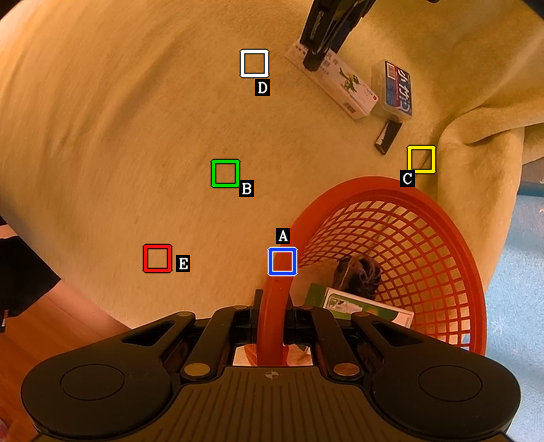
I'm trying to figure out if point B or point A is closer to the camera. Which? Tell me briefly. Point A.
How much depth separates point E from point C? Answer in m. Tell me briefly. Something like 0.110m.
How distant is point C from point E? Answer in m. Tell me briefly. 0.413m
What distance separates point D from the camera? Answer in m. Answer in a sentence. It's 0.225m away.
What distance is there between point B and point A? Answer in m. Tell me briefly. 0.172m
